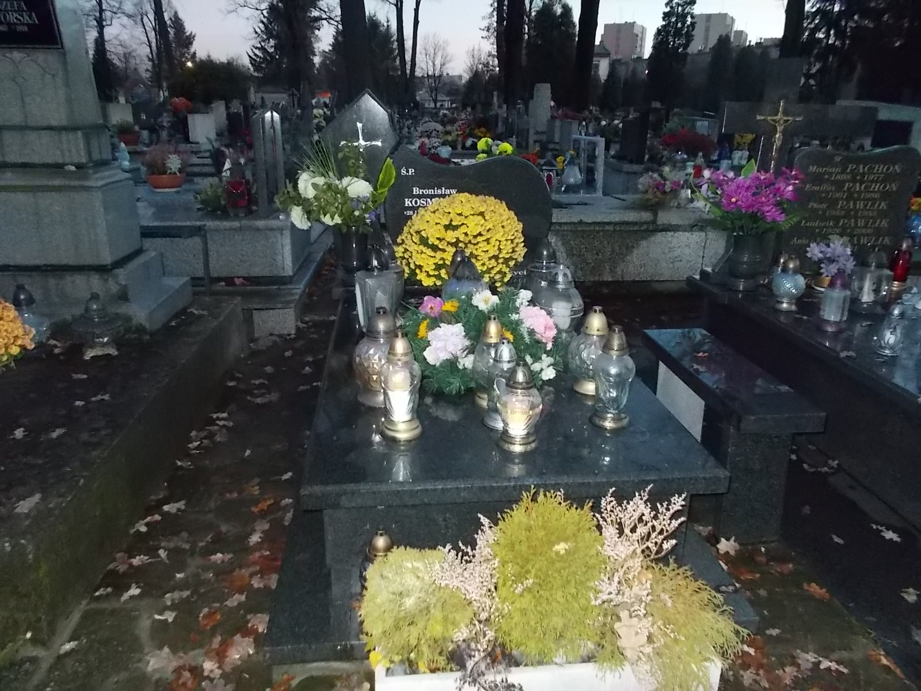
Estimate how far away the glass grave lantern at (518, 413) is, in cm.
172.9
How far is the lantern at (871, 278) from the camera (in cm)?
309.6
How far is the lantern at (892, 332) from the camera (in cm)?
253.4
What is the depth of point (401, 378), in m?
1.797
